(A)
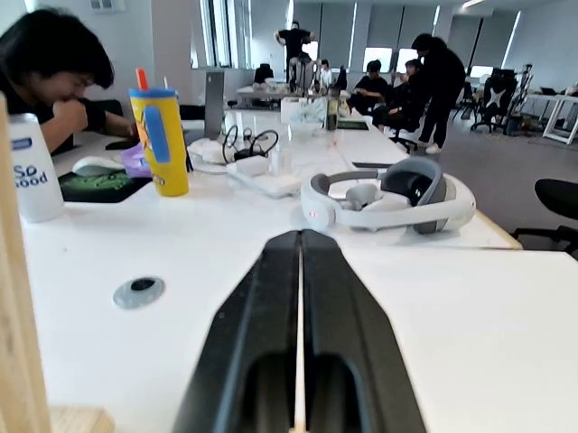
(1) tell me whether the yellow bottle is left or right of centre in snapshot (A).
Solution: Left.
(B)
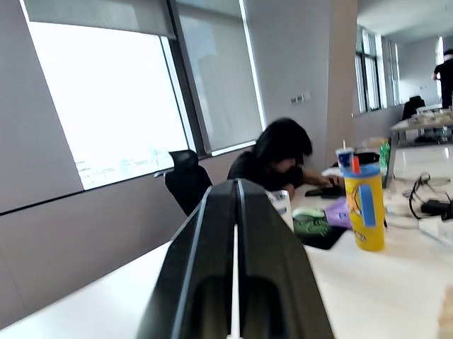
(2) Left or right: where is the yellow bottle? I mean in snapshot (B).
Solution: Right.
